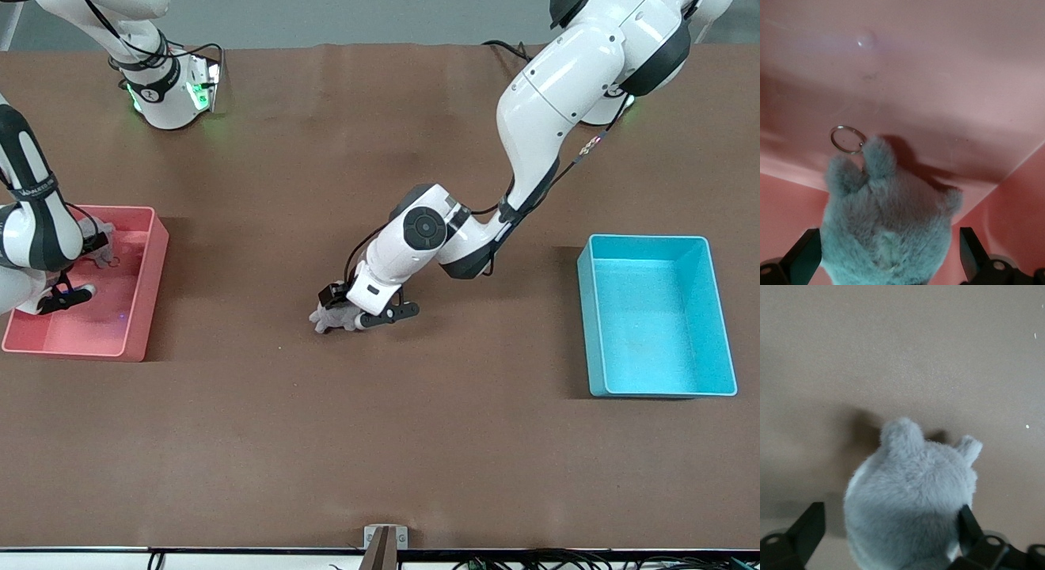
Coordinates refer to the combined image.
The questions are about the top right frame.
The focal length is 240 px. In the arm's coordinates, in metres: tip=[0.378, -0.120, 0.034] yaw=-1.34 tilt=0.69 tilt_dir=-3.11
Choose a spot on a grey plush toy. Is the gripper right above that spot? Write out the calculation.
Grey plush toy: pixel (885, 230)
Going straight down, the gripper lands at: (899, 186)
Error right in the picture ≈ 0.002 m
Error up in the picture ≈ 0.032 m (as if seen from straight overhead; perspective puts the point's pixel below the landing spot)
Picture right, in the arm's axes = (cos(yaw), sin(yaw)) = (cos(-1.34), sin(-1.34)) = (0.229, -0.973)
Picture up, in the arm's axes = (-sin(yaw), cos(yaw)) = (0.973, 0.229)
Move = error right * picture right + error up * picture up = 0.002 * (0.229, -0.973) + 0.032 * (0.973, 0.229) = (0.032, 0.005) m
Goal = tip + move = (0.378, -0.120) + (0.032, 0.005) = (0.410, -0.115) m
Length of the move = sqrt(0.032^2 + 0.005^2) = 0.032 m
Lined up (within 0.02 m)? 0.032 >= 0.02, so no
